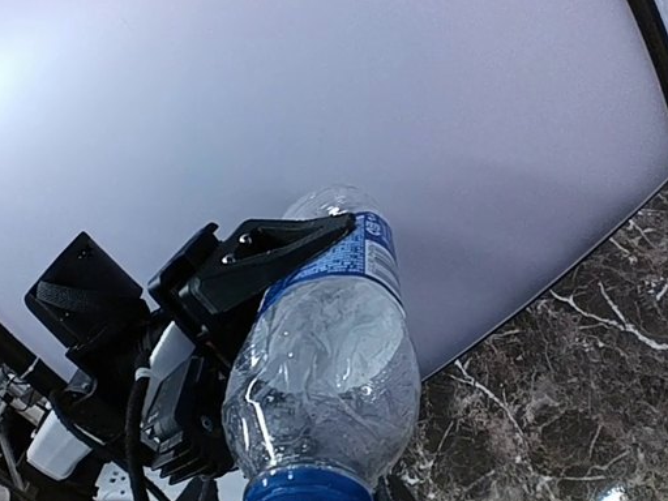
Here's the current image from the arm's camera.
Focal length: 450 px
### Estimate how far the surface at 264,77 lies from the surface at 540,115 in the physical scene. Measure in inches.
13.8 in

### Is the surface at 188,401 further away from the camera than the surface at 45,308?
No

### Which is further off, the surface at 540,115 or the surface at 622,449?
The surface at 540,115

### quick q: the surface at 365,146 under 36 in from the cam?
Yes

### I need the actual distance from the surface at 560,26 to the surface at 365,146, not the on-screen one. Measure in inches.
12.4 in

